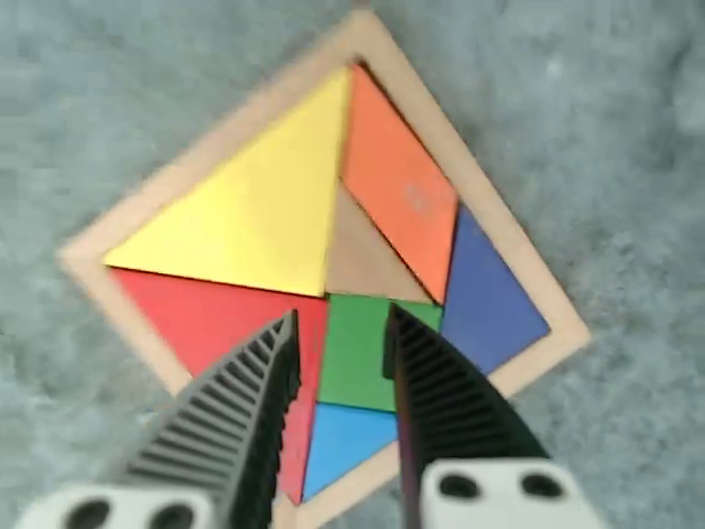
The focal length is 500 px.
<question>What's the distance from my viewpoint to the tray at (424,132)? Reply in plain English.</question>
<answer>The distance between the lens and the tray at (424,132) is 0.143 meters.</answer>
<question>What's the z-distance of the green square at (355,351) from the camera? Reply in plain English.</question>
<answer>Relative to the camera, the green square at (355,351) sits at a depth of 0.162 meters.</answer>
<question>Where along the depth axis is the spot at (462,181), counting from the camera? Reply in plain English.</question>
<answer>The spot at (462,181) is at a depth of 0.147 meters.</answer>
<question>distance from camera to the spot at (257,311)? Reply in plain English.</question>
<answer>The image puts the spot at (257,311) at a depth of 0.158 meters.</answer>
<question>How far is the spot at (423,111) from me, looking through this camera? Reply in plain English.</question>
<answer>Measured from the camera, the spot at (423,111) is 0.142 meters away.</answer>
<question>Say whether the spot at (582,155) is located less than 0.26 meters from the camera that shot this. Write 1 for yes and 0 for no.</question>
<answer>1</answer>
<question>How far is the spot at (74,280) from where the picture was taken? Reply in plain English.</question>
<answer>The spot at (74,280) is at a depth of 0.150 meters.</answer>
